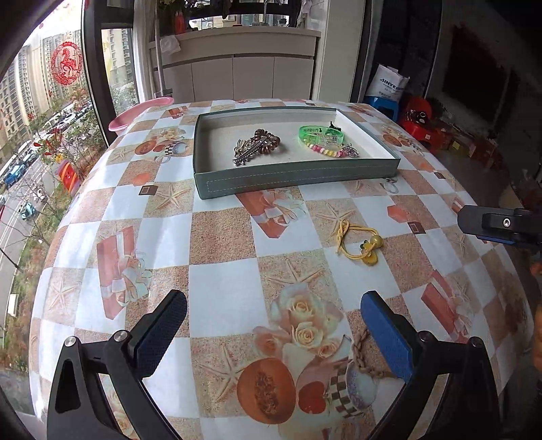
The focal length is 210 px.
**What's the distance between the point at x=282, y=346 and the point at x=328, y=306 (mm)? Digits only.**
50

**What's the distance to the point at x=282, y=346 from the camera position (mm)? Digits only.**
138

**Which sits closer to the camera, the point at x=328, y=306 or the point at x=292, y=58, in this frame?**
point at x=328, y=306

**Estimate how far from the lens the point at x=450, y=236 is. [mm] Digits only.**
215

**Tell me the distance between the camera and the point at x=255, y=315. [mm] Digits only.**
153

